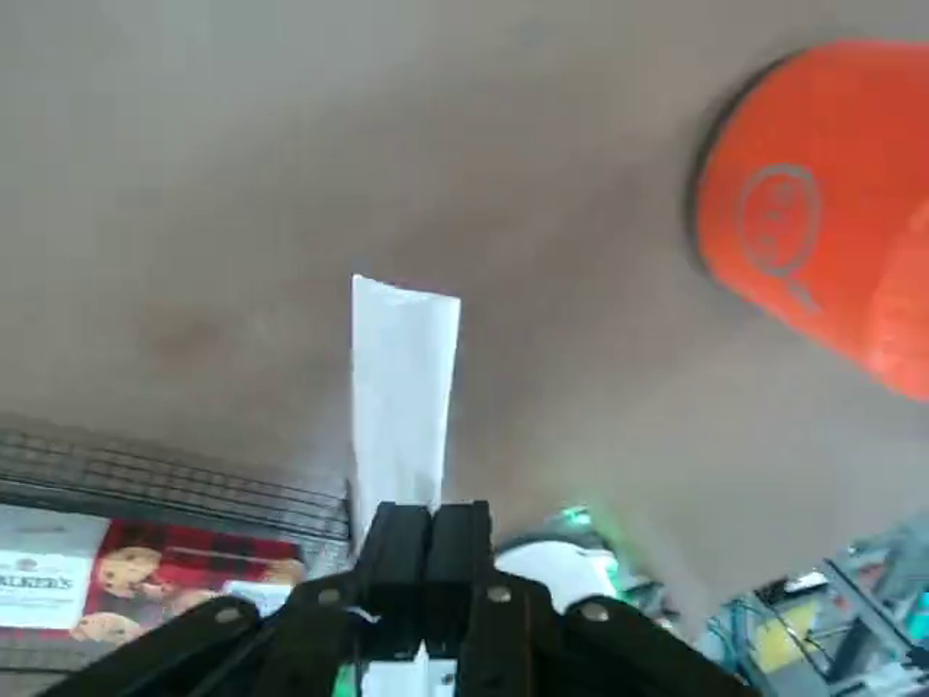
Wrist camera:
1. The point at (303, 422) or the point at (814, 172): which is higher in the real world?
the point at (814, 172)
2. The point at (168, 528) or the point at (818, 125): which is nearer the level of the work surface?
the point at (168, 528)
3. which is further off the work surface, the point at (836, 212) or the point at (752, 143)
the point at (836, 212)
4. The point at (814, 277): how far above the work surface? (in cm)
12.4 cm
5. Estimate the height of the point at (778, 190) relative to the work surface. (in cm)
8.2 cm
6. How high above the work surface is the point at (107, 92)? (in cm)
0.0 cm
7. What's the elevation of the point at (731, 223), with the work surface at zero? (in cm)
5.0 cm
